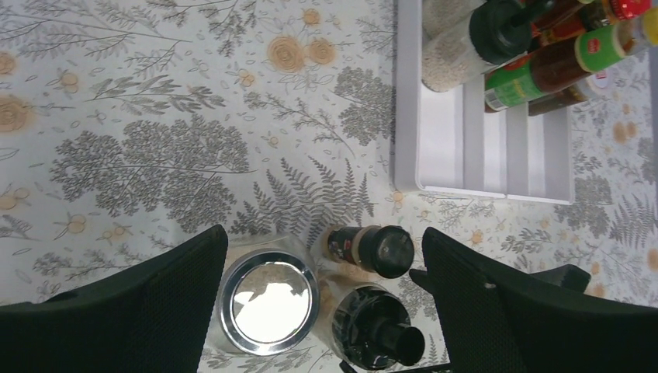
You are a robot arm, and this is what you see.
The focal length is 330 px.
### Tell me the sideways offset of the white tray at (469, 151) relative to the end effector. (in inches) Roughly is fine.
7 inches right

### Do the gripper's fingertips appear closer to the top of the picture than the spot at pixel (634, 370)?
Yes

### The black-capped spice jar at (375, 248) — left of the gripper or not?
No

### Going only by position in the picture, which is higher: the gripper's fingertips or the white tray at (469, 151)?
The white tray at (469, 151)

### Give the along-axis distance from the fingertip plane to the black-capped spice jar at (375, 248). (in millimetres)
48 millimetres

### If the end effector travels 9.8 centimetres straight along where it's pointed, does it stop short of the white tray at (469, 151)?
Yes

